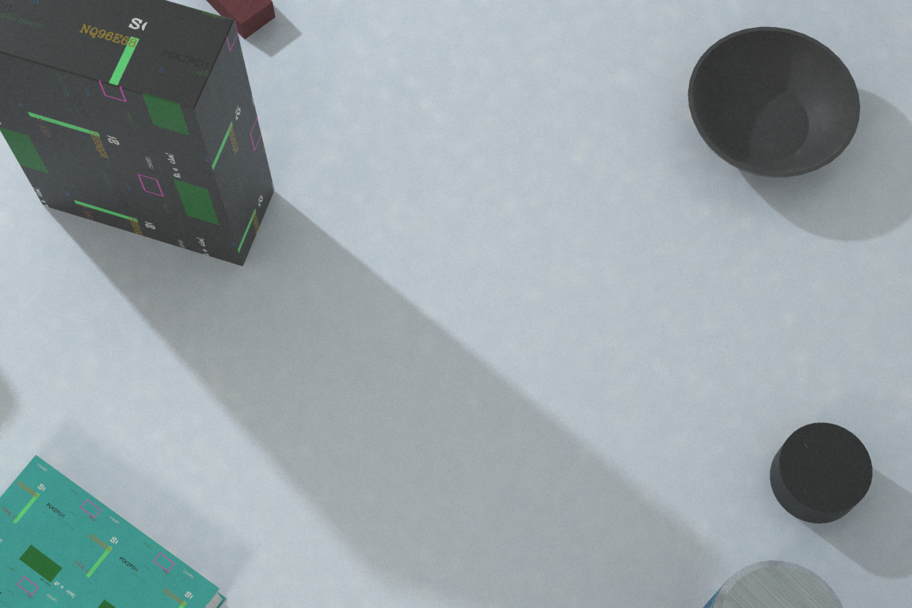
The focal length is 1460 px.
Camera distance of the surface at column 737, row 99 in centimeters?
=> 102.4
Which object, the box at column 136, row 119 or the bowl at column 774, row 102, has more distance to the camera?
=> bowl
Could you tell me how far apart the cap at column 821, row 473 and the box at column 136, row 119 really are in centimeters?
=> 46.0
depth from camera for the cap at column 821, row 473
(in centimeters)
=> 89.7
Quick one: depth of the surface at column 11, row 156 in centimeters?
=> 100.6
